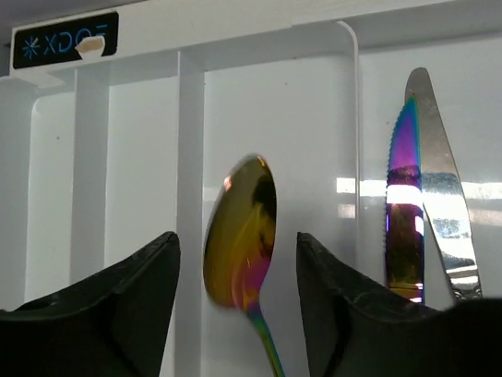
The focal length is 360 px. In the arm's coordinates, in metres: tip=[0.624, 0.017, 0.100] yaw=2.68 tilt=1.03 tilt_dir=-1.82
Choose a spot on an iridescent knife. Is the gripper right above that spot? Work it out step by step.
Iridescent knife: at (404, 205)
Going straight down, the gripper lands at: (281, 240)
Offset right in the picture ≈ 0.070 m
Offset up in the picture ≈ 0.019 m
Picture right, in the arm's axes = (cos(yaw), sin(yaw)) = (cos(2.68), sin(2.68)) = (-0.895, 0.445)
Picture up, in the arm's axes = (-sin(yaw), cos(yaw)) = (-0.445, -0.895)
Move = offset right · picture right + offset up · picture up = 0.070 · (-0.895, 0.445) + 0.019 · (-0.445, -0.895) = (-0.071, 0.014) m
Goal = tip + move = (0.624, 0.017) + (-0.071, 0.014) = (0.553, 0.031) m
Distance to move = √((-0.071)² + 0.014²) = 0.072 m
Lined up (within 0.02 m)? 0.072 ≥ 0.02, so no
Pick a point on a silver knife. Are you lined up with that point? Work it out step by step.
Silver knife: at (446, 214)
Going straight down, the gripper lands at: (281, 240)
Offset right in the picture ≈ 0.090 m
Offset up in the picture ≈ 0.015 m
Picture right, in the arm's axes = (cos(yaw), sin(yaw)) = (cos(2.68), sin(2.68)) = (-0.895, 0.445)
Picture up, in the arm's axes = (-sin(yaw), cos(yaw)) = (-0.445, -0.895)
Move = offset right · picture right + offset up · picture up = 0.090 · (-0.895, 0.445) + 0.015 · (-0.445, -0.895) = (-0.087, 0.027) m
Goal = tip + move = (0.624, 0.017) + (-0.087, 0.027) = (0.537, 0.044) m
Distance to move = √((-0.087)² + 0.027²) = 0.091 m
Lined up (within 0.02 m)? 0.091 ≥ 0.02, so no
